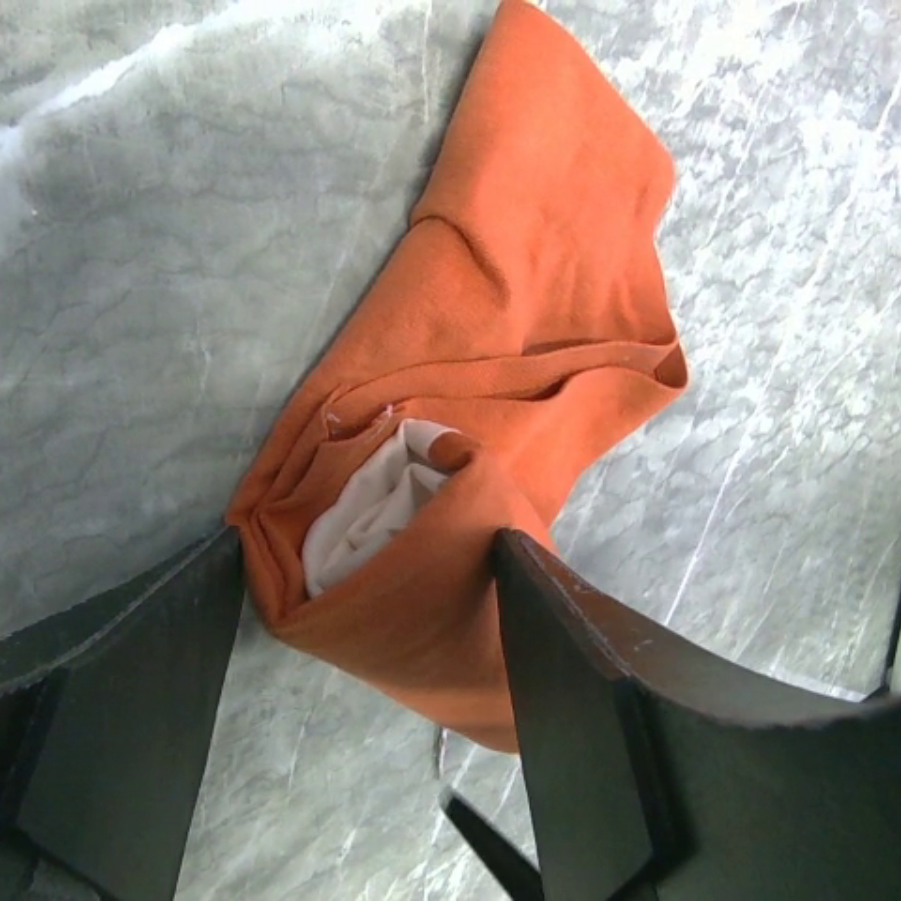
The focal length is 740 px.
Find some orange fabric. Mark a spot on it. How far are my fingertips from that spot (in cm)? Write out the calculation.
Where the fingertips would meet: at (362, 542), depth ≈ 14.9 cm
Orange fabric: at (513, 327), depth ≈ 16.8 cm
Forward = object depth − fingertip depth = 16.8 − 14.9 = 1.9 cm
Right of the fingertips ≈ 3.4 cm
Down from the fingertips ≈ -4.7 cm
Total distance = √(forward² + right² + down²) = √(1.9² + 3.4² + (-4.7)²) = 6.1 cm
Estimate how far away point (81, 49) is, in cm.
11.2
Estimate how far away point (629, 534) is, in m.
0.245
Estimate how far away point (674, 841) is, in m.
0.062
